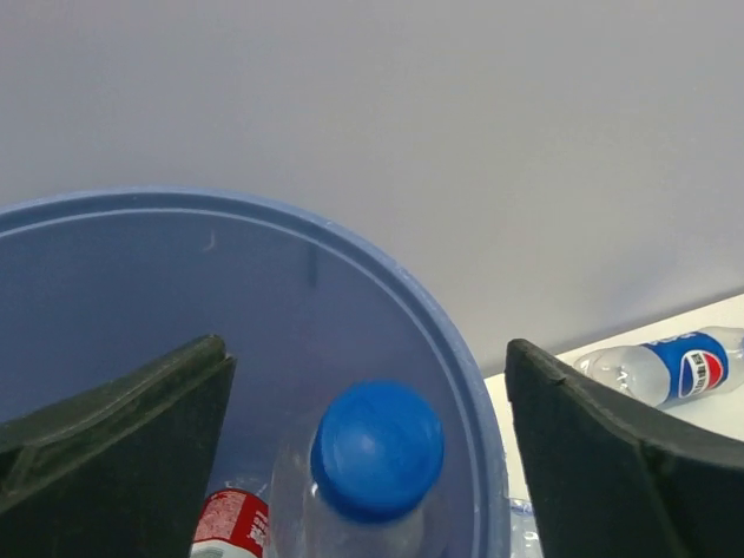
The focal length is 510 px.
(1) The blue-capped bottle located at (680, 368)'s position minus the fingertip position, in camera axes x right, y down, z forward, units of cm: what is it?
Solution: (27.5, 5.4, 30.7)
